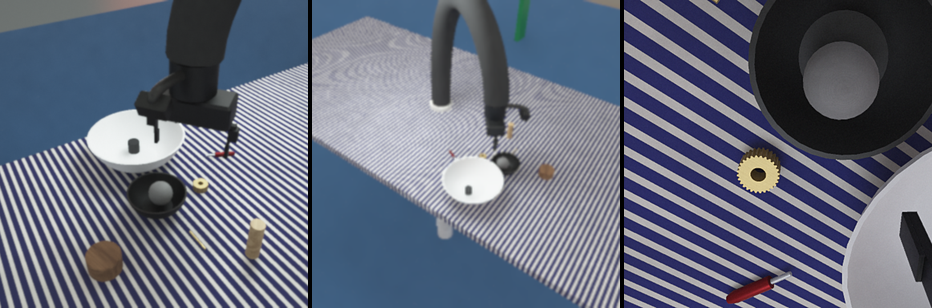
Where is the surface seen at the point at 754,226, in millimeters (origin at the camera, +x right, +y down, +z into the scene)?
(-17, 53, 253)

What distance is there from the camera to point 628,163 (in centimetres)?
23.8

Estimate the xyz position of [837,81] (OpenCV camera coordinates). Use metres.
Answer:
(0.028, -0.034, 0.158)

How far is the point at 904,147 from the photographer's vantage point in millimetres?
217

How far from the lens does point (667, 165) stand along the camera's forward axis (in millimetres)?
237

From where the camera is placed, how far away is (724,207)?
0.811 ft

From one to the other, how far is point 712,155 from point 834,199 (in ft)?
0.287

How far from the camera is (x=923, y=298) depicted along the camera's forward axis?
0.245 metres

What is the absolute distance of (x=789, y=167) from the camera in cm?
23.0

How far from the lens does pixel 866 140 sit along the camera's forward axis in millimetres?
190

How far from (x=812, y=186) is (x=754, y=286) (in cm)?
9.5

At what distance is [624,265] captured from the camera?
0.908 ft

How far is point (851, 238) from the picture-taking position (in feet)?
0.594

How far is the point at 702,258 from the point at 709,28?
16.7cm

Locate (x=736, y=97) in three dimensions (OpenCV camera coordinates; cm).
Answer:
(-2.5, -3.5, 21.3)
